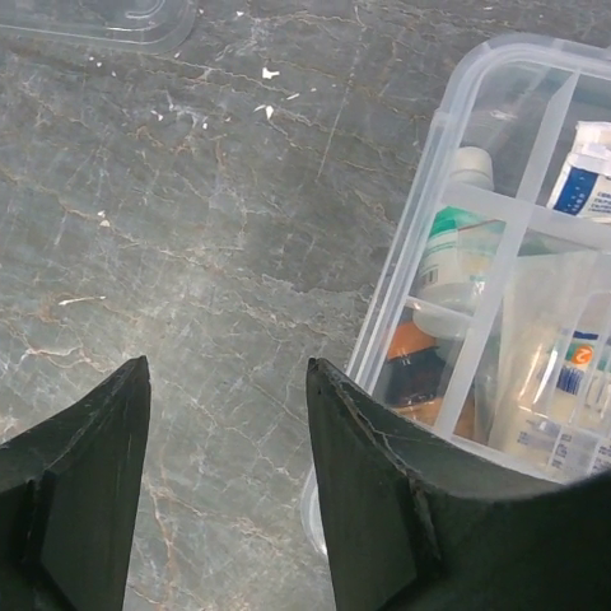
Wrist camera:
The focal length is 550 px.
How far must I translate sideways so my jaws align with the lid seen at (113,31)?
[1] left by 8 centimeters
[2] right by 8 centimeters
1
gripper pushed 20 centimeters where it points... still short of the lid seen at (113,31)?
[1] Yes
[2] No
1
